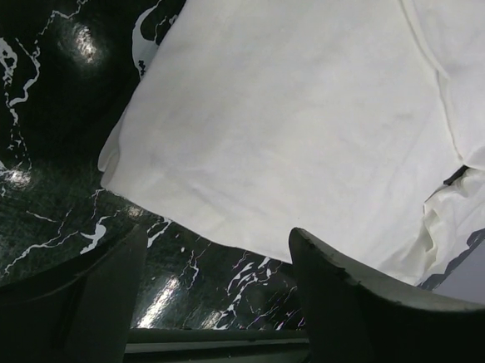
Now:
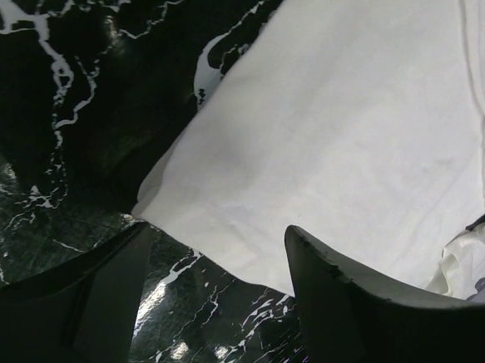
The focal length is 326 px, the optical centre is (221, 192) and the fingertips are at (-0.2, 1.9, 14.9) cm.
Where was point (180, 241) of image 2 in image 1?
[149, 210]
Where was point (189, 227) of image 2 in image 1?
[153, 193]
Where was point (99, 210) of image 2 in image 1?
[64, 180]
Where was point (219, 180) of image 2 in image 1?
[173, 146]
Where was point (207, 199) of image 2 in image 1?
[165, 165]
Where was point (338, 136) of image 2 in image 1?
[286, 96]
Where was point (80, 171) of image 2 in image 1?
[40, 144]
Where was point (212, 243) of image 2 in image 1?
[179, 208]
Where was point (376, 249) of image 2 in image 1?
[350, 208]
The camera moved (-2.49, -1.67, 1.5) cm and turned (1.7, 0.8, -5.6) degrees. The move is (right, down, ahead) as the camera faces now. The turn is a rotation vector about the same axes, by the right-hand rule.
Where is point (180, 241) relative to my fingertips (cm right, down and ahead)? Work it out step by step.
In image 1: (149, 210)
Lens distortion: small
With the camera's turn undone = (149, 210) rotated by (-1.7, -0.8, 5.6) degrees = (142, 212)
Disparity in x = 142 - 180 = -38 px
Pixels from centre = 142 - 221 = -79 px
Depth = (focal length * move right - pixels from centre * move ahead) / disparity = (326 * (-2.49) - (-79) * 1.5) / (-38) = (-811.74 - (-118.5)) / (-38) = -693.24 / (-38) = 18.2 cm
Right of the camera = (x - centre x) * depth / focal length = (180 - 221) * 18.2 / 326 = -2.3 cm
Down from the camera = (y - centre y) * depth / focal length = (241 - 192) * 18.2 / 326 = 2.7 cm
Offset = (right, down, depth) - fingertips = (-2.3, 2.7, 18.2) - (-0.2, 1.9, 14.9) = (-2.1, 0.8, 3.3) cm
Would closing now pinch that exact spot? no
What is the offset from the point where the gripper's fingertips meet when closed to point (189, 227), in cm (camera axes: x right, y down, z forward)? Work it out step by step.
In image 1: (153, 193)
Lens distortion: small
With the camera's turn undone = (153, 193) rotated by (-1.7, -0.8, 5.6) degrees = (148, 196)
Disparity in x = 148 - 189 = -41 px
Pixels from centre = 148 - 221 = -73 px
Depth = (focal length * move right - pixels from centre * move ahead) / disparity = (326 * (-2.49) - (-73) * 1.5) / (-41) = (-811.74 - (-109.5)) / (-41) = -702.24 / (-41) = 17.1 cm
Right of the camera = (x - centre x) * depth / focal length = (189 - 221) * 17.1 / 326 = -1.7 cm
Down from the camera = (y - centre y) * depth / focal length = (227 - 192) * 17.1 / 326 = 1.8 cm
Offset = (right, down, depth) - fingertips = (-1.7, 1.8, 17.1) - (-0.2, 1.9, 14.9) = (-1.5, -0.1, 2.2) cm
Would closing now pinch that exact spot? maybe
